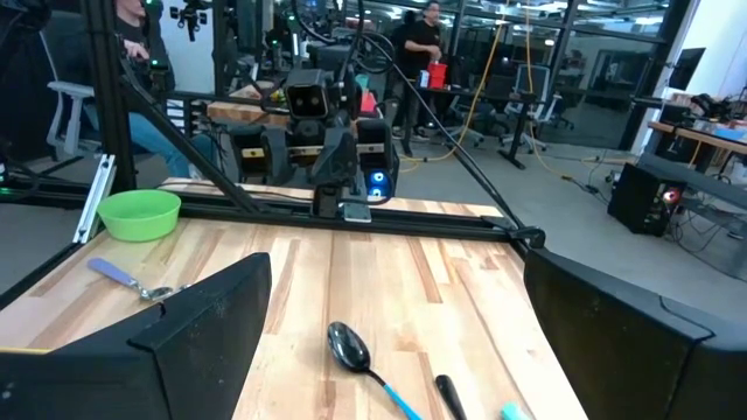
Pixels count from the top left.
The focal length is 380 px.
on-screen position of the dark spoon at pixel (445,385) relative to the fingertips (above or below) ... Below
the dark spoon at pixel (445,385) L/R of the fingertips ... Right
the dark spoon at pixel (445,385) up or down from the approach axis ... Down
